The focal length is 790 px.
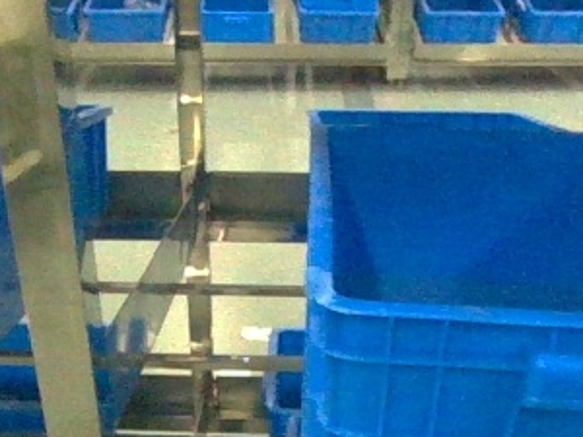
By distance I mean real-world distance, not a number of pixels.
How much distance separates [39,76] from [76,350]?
0.175 metres

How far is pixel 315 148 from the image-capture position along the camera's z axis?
71.1cm

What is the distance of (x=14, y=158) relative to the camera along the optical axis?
0.439 m

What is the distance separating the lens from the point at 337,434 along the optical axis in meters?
0.414

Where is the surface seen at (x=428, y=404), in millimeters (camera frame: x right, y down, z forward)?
(70, 97, 400)

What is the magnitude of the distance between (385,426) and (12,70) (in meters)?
0.271

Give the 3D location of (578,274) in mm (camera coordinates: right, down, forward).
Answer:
(296, 59, 818)

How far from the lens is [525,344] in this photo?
1.258ft

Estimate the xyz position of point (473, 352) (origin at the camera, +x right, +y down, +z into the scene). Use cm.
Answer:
(9.0, 6.7, 38.7)

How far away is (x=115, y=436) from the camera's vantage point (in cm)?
56.3

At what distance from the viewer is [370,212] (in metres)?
0.810

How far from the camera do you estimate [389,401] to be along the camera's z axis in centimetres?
40.0

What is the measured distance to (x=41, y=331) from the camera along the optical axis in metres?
0.487

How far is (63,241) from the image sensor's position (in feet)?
1.512
